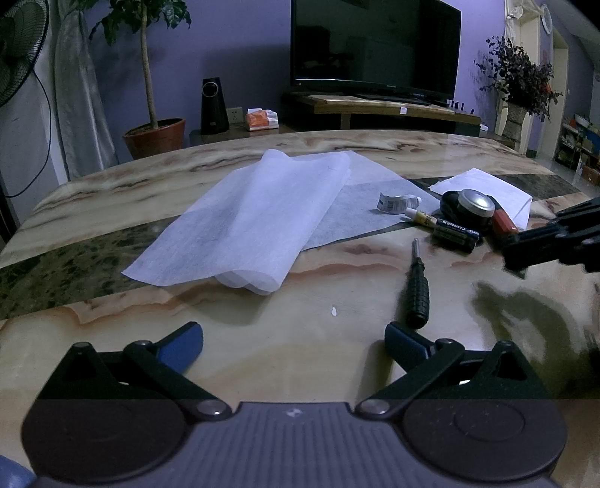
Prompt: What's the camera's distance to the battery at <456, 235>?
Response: Around 217 mm.

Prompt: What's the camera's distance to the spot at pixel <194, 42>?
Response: Around 960 mm.

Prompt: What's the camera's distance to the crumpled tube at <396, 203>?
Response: Around 259 mm.

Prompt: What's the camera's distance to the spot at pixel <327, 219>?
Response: Around 255 mm.

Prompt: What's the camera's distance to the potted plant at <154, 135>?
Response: Around 799 mm.

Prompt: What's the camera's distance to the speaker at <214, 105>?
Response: Around 1001 mm.

